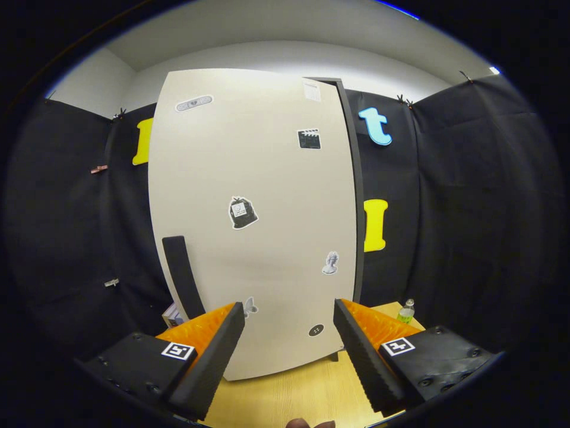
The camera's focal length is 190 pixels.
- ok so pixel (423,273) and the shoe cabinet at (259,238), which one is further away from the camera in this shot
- pixel (423,273)
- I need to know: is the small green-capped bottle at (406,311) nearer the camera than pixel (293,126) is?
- no
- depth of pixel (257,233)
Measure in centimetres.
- approx. 30.3 centimeters
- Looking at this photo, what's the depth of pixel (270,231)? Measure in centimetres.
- approx. 31.0 centimeters
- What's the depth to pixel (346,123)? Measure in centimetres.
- approx. 35.8 centimeters
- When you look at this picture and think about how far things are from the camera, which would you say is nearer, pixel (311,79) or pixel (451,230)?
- pixel (311,79)
